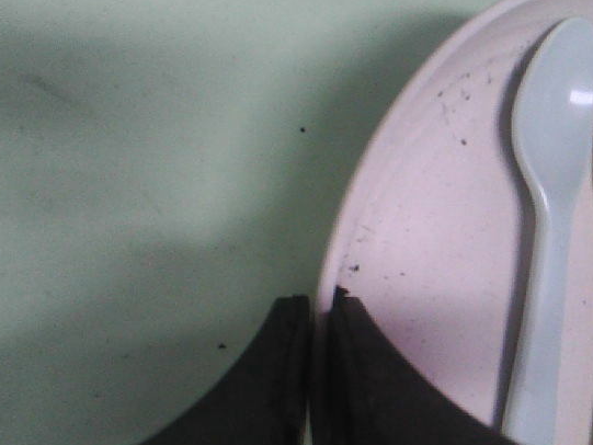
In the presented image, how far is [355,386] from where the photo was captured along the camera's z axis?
82mm

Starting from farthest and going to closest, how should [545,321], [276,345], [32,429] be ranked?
[545,321]
[32,429]
[276,345]

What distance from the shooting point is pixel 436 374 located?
0.158m

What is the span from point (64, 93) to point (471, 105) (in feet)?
0.376

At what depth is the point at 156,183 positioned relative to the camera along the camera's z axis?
14.8 centimetres

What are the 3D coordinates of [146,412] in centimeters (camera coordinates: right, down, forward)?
(-3.8, 4.8, 13.9)

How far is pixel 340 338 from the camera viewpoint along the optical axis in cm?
10.0

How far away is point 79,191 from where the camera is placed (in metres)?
0.139

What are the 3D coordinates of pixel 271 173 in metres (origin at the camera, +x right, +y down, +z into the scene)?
(-0.008, -0.015, 0.164)

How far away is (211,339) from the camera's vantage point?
149mm

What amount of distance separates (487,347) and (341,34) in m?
0.114

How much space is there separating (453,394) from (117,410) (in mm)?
95

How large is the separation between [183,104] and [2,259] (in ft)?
0.200

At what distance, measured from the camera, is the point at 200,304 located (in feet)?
0.488

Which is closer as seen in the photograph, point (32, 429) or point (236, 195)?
point (32, 429)

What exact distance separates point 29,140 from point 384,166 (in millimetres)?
90

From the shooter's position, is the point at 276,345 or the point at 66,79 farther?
the point at 66,79

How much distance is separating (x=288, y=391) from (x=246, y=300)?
7.5cm

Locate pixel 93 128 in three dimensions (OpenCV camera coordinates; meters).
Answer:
(-0.053, -0.024, 0.142)

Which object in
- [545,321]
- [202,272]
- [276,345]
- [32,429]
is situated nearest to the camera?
[276,345]

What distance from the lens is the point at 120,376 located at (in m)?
0.137

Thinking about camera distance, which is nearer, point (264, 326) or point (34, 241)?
point (264, 326)

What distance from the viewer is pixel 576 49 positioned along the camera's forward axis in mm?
167
